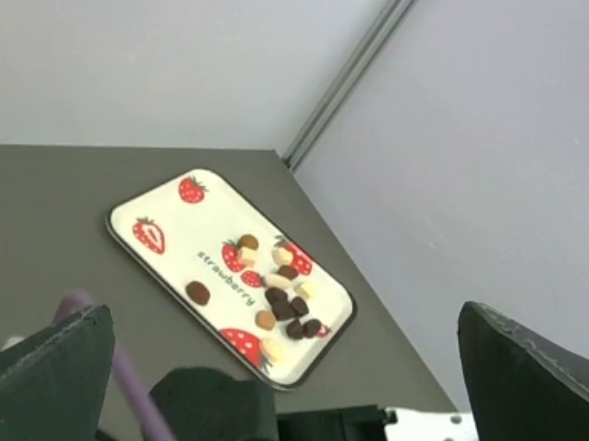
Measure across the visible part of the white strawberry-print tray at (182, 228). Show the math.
Actual span ≈ 35.0 cm
Opposite edges: (153, 189), (322, 353)
Apparent span = √((322 - 153)² + (353 - 189)²) = 235 px
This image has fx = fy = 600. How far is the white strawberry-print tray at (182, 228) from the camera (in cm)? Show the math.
Distance from the camera = focal length × actual span / apparent span = 600 × 35.0 / 235 = 89.4 cm
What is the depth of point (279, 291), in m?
0.889
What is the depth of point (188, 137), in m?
1.018
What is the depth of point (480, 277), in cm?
94.6
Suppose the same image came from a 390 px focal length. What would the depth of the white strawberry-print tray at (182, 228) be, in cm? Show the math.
Distance from the camera = focal length × actual span / apparent span = 390 × 35.0 / 235 = 58.1 cm
